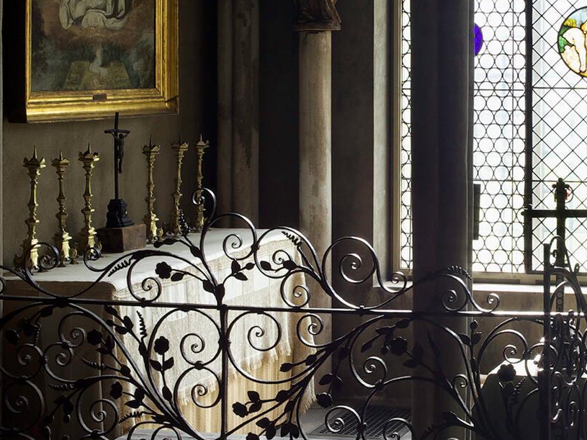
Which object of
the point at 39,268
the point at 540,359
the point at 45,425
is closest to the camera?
the point at 540,359

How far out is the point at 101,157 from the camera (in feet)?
30.1

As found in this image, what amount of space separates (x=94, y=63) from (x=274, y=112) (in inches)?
93.8

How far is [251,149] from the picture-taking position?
10791 millimetres

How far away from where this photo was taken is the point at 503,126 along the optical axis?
10.9 m

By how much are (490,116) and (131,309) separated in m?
4.35

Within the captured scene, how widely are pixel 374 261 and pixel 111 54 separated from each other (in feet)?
13.1

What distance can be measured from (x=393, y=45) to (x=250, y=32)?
3.79 feet

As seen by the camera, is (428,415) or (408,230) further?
(408,230)

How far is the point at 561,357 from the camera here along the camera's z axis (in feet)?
17.0

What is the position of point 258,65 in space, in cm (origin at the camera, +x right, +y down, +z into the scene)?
(-25, -113, 1094)

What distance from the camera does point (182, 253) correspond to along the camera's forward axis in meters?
9.00

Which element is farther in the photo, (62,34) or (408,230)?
(408,230)

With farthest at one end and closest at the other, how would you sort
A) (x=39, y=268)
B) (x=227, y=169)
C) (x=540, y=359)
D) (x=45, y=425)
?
(x=227, y=169)
(x=39, y=268)
(x=45, y=425)
(x=540, y=359)

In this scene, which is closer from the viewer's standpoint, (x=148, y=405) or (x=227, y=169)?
(x=148, y=405)

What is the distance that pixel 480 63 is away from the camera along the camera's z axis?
11.0 metres

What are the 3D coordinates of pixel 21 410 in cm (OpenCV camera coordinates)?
(-111, 78, 624)

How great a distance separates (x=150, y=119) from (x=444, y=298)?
445cm

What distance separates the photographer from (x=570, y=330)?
526cm

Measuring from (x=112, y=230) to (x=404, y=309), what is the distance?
2327 millimetres

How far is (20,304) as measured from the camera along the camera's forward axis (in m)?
7.07

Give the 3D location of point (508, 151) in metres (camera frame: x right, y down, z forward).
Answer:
(1.60, -0.51, 10.92)

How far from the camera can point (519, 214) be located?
11.0 meters
